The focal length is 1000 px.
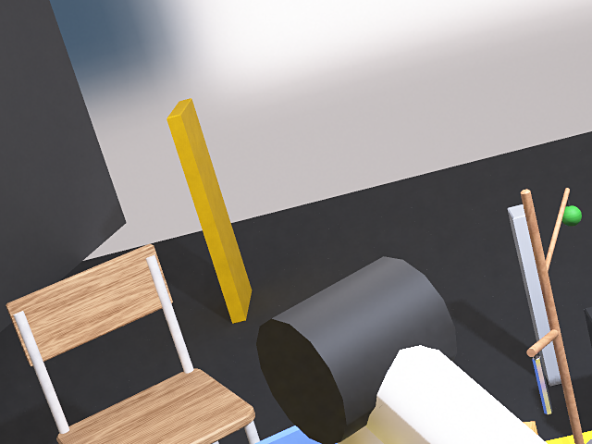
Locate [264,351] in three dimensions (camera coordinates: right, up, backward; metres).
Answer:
(-0.022, -0.089, -0.685)

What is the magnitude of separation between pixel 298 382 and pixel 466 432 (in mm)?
114

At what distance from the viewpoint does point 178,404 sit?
2686 mm

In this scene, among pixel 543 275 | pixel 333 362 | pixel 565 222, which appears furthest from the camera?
pixel 565 222

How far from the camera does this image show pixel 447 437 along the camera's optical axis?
2.054 ft

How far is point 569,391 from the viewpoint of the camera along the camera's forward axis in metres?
1.198

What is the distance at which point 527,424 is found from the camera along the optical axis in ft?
4.316

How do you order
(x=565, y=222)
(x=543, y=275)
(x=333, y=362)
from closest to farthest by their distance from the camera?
(x=333, y=362) < (x=543, y=275) < (x=565, y=222)

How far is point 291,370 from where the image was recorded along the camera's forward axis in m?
0.663

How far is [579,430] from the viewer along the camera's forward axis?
1.214m

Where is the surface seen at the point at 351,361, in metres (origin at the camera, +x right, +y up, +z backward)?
(0.035, -0.087, -0.630)

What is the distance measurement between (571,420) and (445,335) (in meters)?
0.613

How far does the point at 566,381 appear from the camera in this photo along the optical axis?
1194mm

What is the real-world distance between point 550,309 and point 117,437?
1.687 metres

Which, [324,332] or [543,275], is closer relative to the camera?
[324,332]

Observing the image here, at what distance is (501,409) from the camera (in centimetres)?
64.5

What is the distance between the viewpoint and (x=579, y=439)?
3.995ft

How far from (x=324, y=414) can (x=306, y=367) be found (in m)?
0.034

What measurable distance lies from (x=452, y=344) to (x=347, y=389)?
93mm

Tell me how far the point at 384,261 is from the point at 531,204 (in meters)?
0.477

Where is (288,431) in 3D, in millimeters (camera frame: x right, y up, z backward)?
(-9, -252, -1210)

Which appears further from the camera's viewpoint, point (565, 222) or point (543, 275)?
point (565, 222)

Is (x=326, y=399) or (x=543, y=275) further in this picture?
(x=543, y=275)
